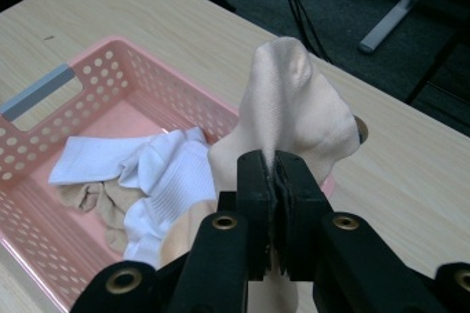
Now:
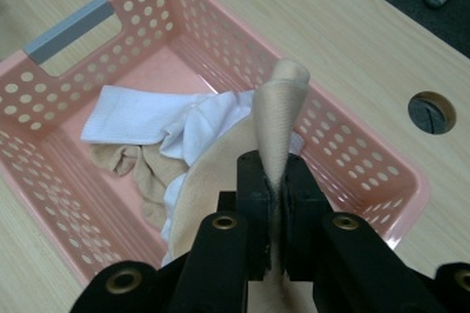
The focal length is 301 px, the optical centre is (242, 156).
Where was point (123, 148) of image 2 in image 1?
[87, 186]
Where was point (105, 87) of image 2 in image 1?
[70, 138]
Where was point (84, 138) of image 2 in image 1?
[52, 181]
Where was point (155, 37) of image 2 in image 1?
[112, 94]
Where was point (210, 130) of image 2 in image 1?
[161, 161]
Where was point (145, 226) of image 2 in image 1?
[109, 253]
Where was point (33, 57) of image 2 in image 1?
[6, 115]
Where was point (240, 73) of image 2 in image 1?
[185, 114]
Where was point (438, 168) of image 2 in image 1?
[359, 173]
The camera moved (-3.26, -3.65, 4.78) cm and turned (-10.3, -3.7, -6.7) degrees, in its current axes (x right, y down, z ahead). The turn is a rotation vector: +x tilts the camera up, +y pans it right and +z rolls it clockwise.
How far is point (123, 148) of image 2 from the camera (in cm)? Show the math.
In image 1: (87, 186)
Lens distortion: small
Without the rotation = (87, 186) rotated by (10.3, 3.7, 6.7) degrees = (111, 115)
Disparity in y = 115 - 148 = -33 px
Pixels from centre = 115 - 156 = -41 px
Depth = (focal length · move down - pixels from centre · move ahead) / disparity = (301 · (-3.65) - (-41) · 4.78) / (-33) = (-1098.65 - (-195.98)) / (-33) = -902.67 / (-33) = 27.4 cm
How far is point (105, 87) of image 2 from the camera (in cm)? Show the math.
In image 1: (70, 138)
Lens distortion: small
Without the rotation = (70, 138) rotated by (10.3, 3.7, 6.7) degrees = (96, 65)
Disparity in y = 65 - 87 = -22 px
Pixels from centre = 65 - 156 = -91 px
Depth = (focal length · move down - pixels from centre · move ahead) / disparity = (301 · (-3.65) - (-91) · 4.78) / (-22) = (-1098.65 - (-434.98)) / (-22) = -663.67 / (-22) = 30.2 cm
